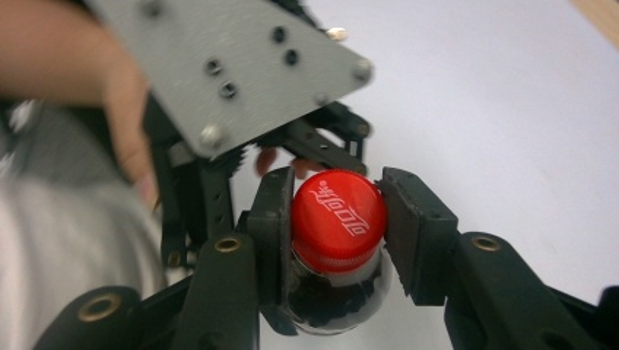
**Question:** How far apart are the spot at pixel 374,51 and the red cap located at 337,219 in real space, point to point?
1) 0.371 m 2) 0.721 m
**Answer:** 1

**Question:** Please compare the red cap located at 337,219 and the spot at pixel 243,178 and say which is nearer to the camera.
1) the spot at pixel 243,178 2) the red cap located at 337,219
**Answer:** 2

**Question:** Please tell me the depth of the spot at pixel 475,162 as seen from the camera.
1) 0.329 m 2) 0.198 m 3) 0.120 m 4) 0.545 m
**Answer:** 1

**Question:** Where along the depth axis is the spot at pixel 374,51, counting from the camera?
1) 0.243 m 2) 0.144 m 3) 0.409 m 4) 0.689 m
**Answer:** 3

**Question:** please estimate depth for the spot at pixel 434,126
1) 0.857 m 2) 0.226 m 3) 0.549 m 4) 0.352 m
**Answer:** 4

